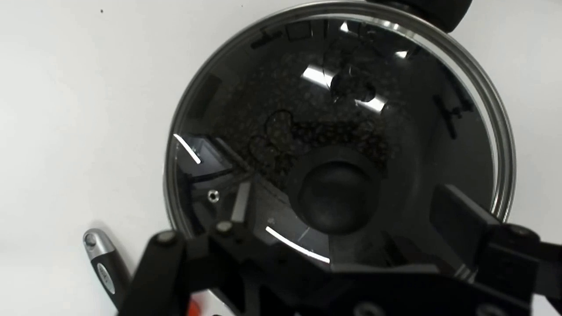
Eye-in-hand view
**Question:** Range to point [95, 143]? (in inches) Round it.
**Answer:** 14 inches

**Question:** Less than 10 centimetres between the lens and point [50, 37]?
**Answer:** no

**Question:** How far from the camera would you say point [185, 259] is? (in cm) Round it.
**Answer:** 10 centimetres

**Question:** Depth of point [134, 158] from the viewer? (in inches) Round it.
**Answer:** 14 inches

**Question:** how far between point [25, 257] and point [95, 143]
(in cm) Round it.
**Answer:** 17 centimetres

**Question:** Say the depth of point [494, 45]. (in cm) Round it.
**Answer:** 33 centimetres

